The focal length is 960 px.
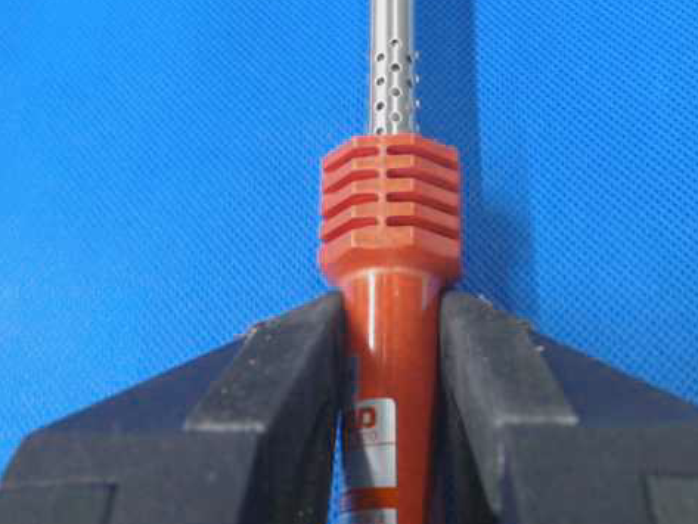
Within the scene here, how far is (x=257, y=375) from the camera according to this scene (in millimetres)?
102

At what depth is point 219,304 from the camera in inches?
6.80

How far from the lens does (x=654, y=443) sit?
0.259ft

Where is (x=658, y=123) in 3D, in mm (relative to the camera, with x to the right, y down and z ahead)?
(53, -24, 163)

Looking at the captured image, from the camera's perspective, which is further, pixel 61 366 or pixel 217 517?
pixel 61 366

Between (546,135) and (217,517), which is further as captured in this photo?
(546,135)

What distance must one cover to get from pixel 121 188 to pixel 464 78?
0.227 ft

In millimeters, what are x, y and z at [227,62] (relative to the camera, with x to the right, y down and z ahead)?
(-24, -40, 195)

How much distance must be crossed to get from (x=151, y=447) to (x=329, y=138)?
109 millimetres

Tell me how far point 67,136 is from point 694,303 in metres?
0.13

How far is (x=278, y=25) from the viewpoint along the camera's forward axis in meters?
0.20

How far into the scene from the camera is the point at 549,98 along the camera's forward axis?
0.562 feet

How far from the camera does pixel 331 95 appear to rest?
18.4 centimetres

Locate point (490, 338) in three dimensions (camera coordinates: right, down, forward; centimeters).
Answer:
(1.7, 0.9, 11.7)

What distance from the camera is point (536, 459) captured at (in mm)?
78

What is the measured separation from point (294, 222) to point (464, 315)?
0.05 metres

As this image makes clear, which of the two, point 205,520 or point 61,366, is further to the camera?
point 61,366

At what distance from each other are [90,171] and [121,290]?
2.8 centimetres

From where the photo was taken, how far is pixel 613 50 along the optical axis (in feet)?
0.56

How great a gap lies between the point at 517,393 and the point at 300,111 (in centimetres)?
10.4

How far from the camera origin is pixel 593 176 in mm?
163
